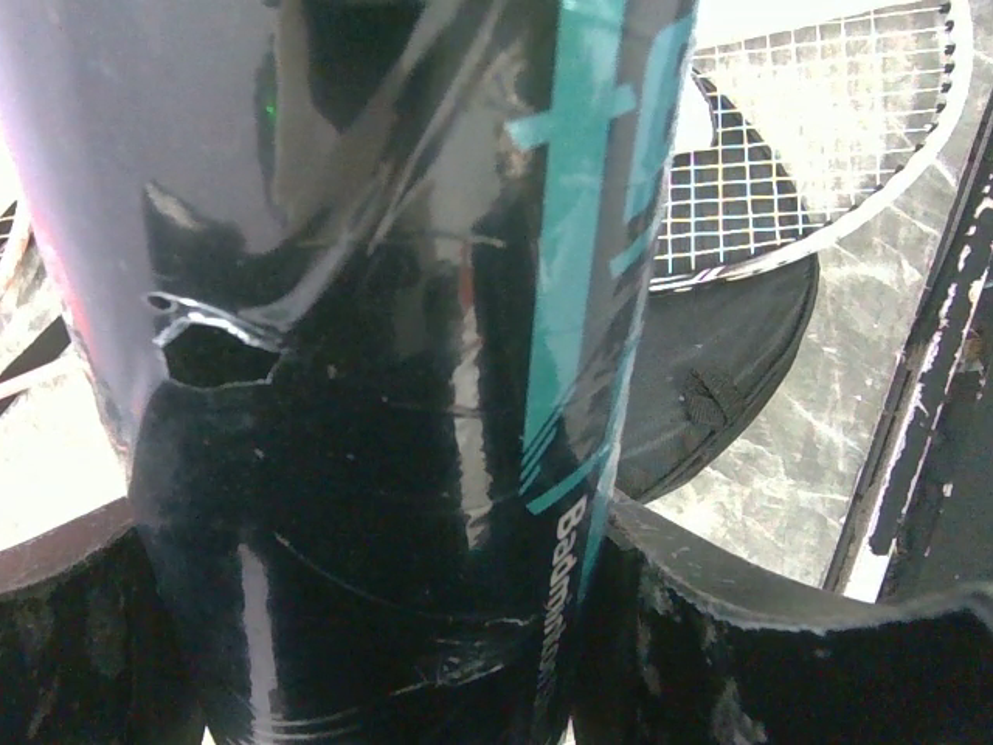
**Question:** If the white-framed racket seen at (x=820, y=101) tows the glossy dark tube seen at (x=345, y=190) behind it, which way is the pair heading in the image, left or right?
(A) left (B) right
**Answer:** (B) right

**Question:** Is this statement false or true: the white-framed racket seen at (x=820, y=101) is not to the right of the glossy dark tube seen at (x=345, y=190)?
(A) true (B) false
**Answer:** (B) false

**Question:** Using a depth slice that isolates whichever of the glossy dark tube seen at (x=345, y=190) and the white-framed racket seen at (x=820, y=101) is nearer, would the slice exclude the white-framed racket seen at (x=820, y=101)?
(A) no (B) yes
**Answer:** (B) yes

